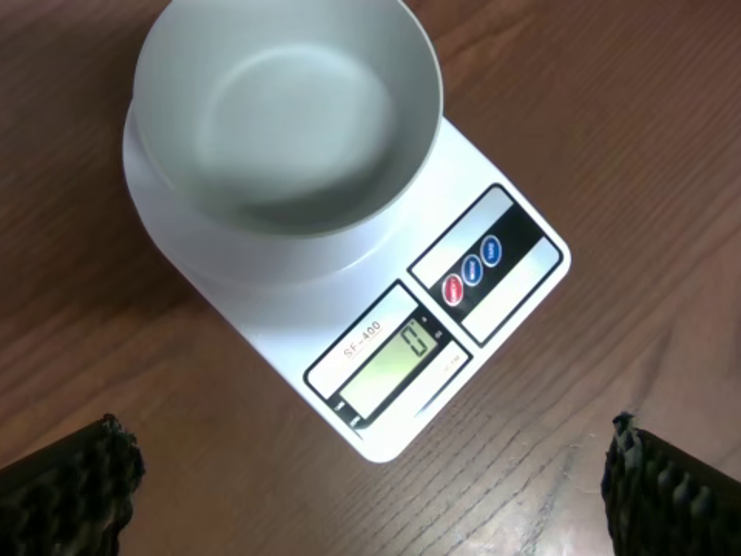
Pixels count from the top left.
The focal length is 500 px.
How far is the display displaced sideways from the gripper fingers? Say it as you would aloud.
two centimetres right
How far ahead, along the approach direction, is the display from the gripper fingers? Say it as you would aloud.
fourteen centimetres
